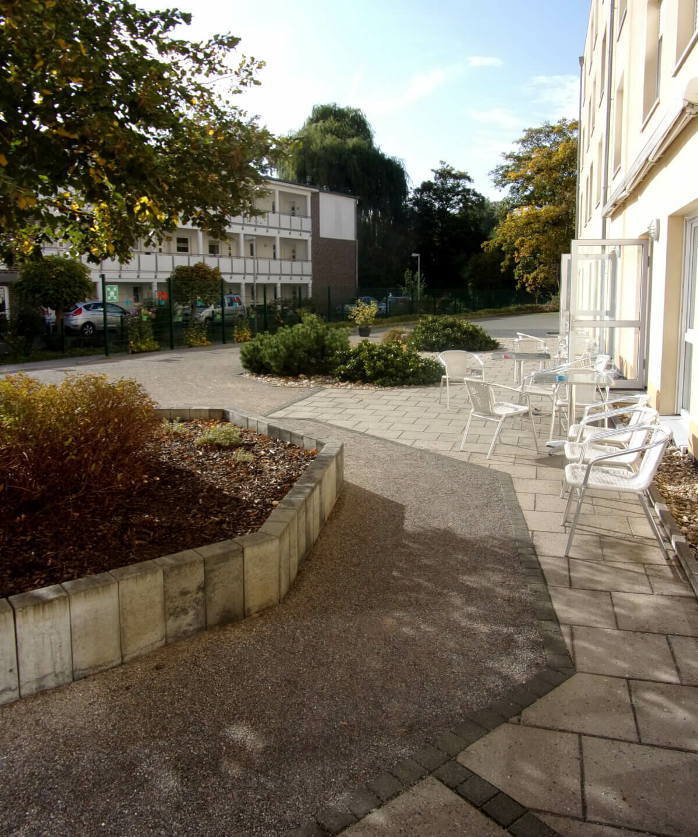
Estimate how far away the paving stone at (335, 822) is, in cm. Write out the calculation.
Opposite edges: (327, 836), (355, 815)
True span ~ 11.8 cm
Span in the image = sqrt((355 - 327)**2 + (836 - 815)**2) = 35 px
Focal length ~ 740 px
Distance from the camera = focal length * true span / span in the image = 740 * 11.8 / 35 = 249.5 cm
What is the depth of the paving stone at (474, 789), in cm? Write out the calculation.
Opposite edges: (463, 781), (489, 800)
True span ~ 11.2 cm
Span in the image = sqrt((489 - 463)**2 + (800 - 781)**2) = 32 px
Distance from the camera = focal length * true span / span in the image = 740 * 11.2 / 32 = 259.0 cm
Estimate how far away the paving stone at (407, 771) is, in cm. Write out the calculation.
Opposite edges: (393, 778), (420, 760)
True span ~ 11.9 cm
Span in the image = sqrt((420 - 393)**2 + (778 - 760)**2) = 32 px
Distance from the camera = focal length * true span / span in the image = 740 * 11.9 / 32 = 275.2 cm
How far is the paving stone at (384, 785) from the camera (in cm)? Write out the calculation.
Opposite edges: (373, 794), (397, 777)
True span ~ 10.3 cm
Span in the image = sqrt((397 - 373)**2 + (794 - 777)**2) = 29 px
Distance from the camera = focal length * true span / span in the image = 740 * 10.3 / 29 = 262.8 cm
